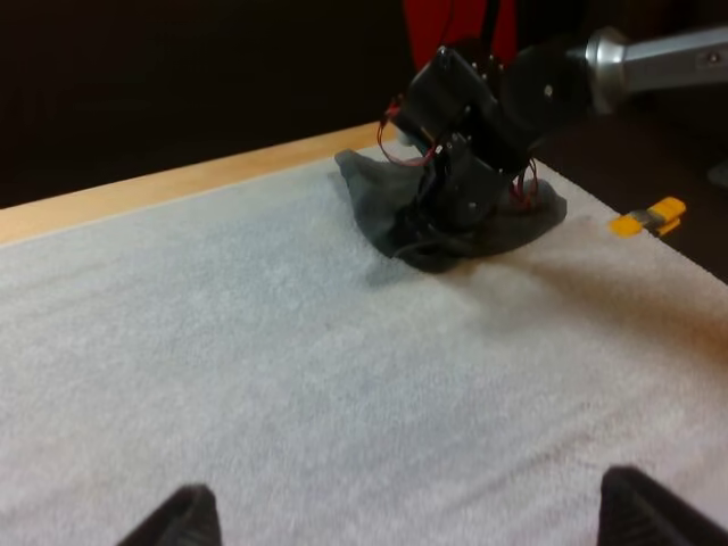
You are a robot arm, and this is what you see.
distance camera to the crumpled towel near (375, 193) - 71.8 cm.
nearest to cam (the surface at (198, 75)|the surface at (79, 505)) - The surface at (79, 505).
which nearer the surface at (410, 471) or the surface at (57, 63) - The surface at (410, 471).
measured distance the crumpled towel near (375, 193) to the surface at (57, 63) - 45.1 cm.
